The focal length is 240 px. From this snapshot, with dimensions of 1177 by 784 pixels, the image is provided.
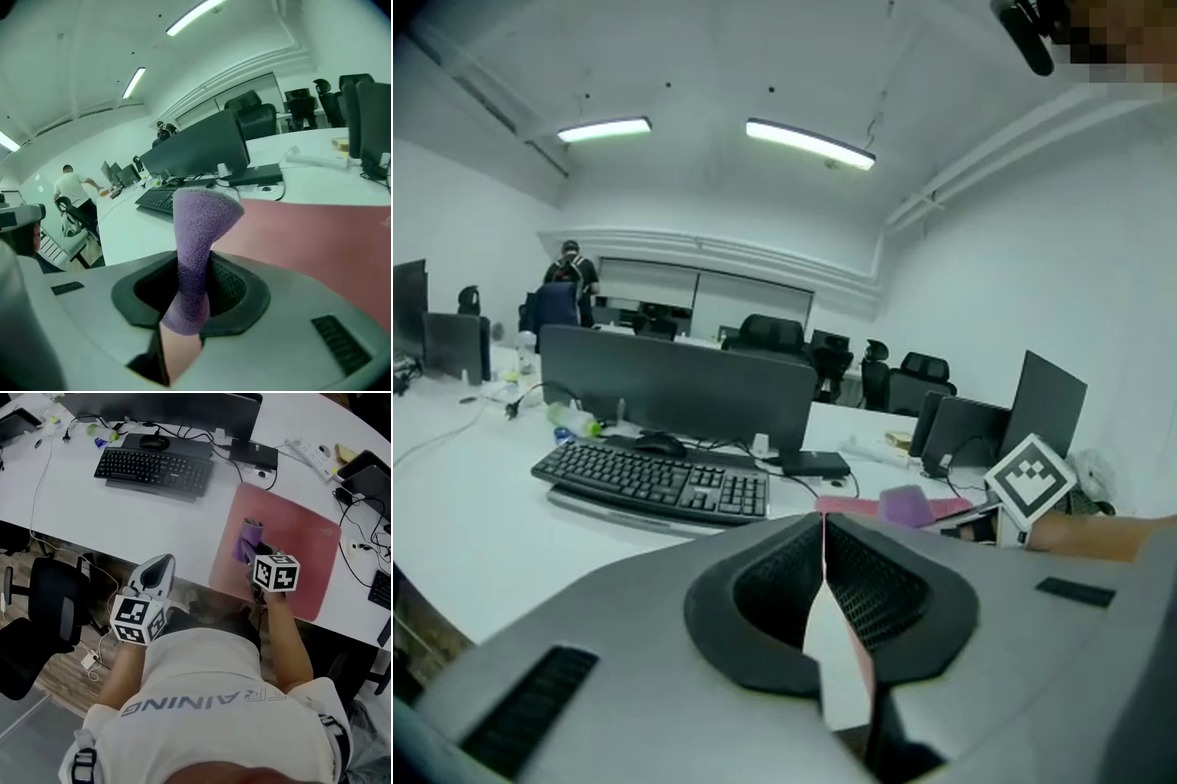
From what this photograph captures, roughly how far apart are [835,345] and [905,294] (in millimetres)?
1210

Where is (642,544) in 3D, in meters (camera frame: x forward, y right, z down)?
(0.306, -0.220, 0.223)

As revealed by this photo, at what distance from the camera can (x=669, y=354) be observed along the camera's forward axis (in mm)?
571

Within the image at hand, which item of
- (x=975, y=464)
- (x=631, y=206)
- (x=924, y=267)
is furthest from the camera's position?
(x=631, y=206)

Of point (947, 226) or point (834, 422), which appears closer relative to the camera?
point (834, 422)

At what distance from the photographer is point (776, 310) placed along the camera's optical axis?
3588 millimetres

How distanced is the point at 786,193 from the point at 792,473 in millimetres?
3618

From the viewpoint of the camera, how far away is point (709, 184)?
268.6cm

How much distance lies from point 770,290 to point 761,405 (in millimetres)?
3297

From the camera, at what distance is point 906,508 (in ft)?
0.827

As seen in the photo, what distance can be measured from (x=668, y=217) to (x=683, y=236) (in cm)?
57.5

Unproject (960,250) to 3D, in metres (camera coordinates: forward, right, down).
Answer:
(1.803, 1.698, -1.439)

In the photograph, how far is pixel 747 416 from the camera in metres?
0.621

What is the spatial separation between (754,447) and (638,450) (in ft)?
0.920

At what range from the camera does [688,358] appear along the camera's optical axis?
0.574 m

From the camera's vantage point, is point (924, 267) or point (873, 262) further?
point (873, 262)

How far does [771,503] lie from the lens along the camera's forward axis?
0.456m

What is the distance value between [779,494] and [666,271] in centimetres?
397.5

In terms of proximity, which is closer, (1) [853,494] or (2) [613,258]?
(1) [853,494]

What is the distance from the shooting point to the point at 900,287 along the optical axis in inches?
112.88

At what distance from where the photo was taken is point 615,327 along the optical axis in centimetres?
315.3

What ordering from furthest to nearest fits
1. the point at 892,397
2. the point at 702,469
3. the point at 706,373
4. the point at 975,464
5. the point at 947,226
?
1. the point at 947,226
2. the point at 892,397
3. the point at 975,464
4. the point at 706,373
5. the point at 702,469

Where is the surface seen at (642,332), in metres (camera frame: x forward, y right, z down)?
(2.421, -1.538, -0.634)
